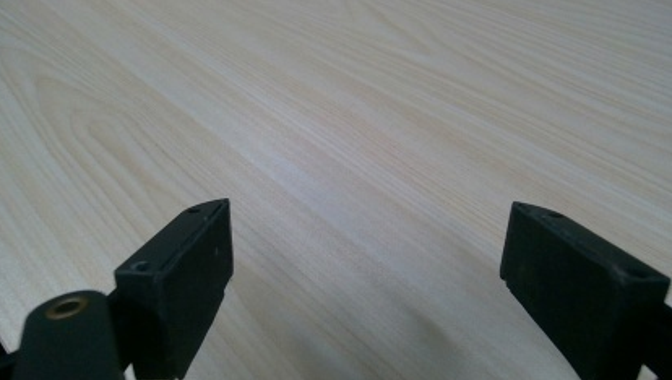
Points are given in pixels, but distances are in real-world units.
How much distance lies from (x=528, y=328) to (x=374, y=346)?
0.182ft

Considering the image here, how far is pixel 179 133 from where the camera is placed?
0.566ft

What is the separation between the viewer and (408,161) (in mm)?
167

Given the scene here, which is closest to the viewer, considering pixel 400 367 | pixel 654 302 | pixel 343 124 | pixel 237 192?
pixel 654 302

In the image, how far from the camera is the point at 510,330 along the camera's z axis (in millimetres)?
124

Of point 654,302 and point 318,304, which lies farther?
point 318,304

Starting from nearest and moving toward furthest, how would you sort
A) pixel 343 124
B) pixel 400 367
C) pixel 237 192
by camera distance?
pixel 400 367
pixel 237 192
pixel 343 124

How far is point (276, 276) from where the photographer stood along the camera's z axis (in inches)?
5.25

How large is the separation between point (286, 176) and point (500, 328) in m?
0.104

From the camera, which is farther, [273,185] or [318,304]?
[273,185]

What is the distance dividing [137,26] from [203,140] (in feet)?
0.377

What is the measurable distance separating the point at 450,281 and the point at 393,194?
44 millimetres

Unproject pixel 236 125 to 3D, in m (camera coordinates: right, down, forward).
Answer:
(-0.050, -0.032, 0.176)

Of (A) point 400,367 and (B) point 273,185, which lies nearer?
(A) point 400,367

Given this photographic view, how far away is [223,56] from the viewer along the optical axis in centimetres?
20.8

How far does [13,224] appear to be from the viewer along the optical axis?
0.466 ft

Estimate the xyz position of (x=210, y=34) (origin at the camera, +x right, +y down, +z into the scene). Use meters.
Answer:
(-0.079, -0.097, 0.220)

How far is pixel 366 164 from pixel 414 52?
0.311ft

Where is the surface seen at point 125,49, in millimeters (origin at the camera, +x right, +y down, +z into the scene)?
(-126, -84, 209)

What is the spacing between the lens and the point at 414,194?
15.7cm

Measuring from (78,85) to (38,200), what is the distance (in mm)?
76

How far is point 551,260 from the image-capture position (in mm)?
79

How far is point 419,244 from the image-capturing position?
0.143m
